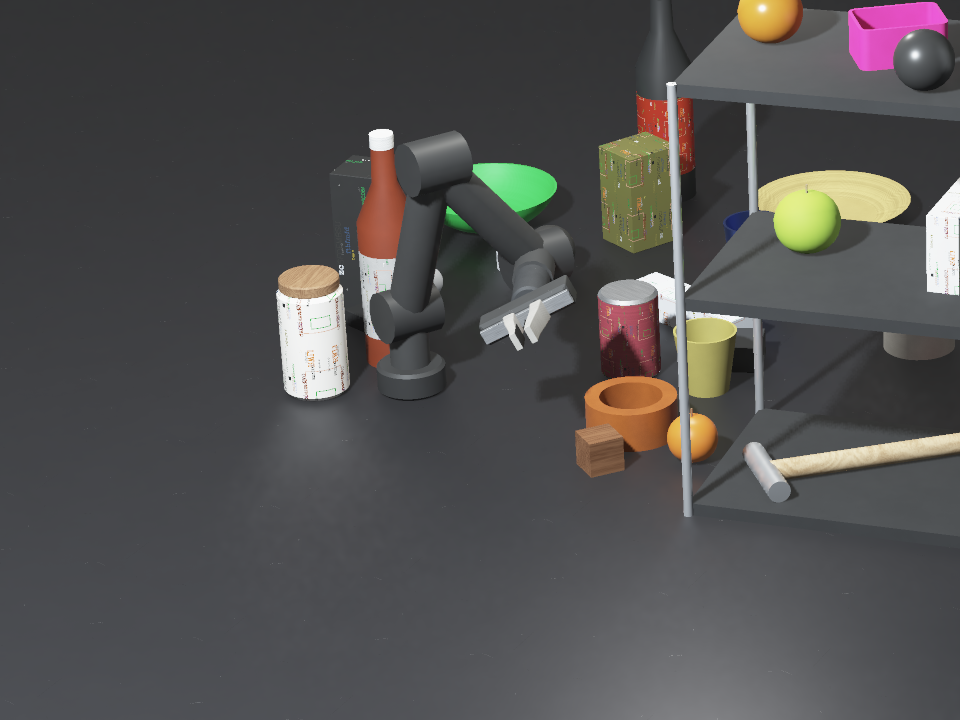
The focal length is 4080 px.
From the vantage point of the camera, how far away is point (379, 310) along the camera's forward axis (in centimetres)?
497.6

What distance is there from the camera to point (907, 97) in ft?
14.36

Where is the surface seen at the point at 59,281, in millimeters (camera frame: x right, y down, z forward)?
(-557, -104, 5404)

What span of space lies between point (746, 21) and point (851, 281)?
316 millimetres

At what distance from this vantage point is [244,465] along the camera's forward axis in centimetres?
485.7

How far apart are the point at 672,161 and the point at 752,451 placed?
413mm

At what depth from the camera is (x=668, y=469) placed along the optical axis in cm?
478.2

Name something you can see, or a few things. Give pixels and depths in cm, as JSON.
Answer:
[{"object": "jar", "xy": [312, 333], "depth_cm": 496.9}, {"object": "block", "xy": [599, 450], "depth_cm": 476.4}]

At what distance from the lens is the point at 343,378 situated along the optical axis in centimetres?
501.5

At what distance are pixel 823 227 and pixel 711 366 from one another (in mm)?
370

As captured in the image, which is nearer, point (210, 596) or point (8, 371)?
point (210, 596)

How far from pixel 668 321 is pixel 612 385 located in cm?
28.8

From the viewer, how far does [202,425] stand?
4.97 meters

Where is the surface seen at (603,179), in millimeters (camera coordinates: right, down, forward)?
(163, -238, 5390)

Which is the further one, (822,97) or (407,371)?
(407,371)

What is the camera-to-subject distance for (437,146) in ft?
15.74

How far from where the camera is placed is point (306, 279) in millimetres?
4973

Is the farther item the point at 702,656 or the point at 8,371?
the point at 8,371
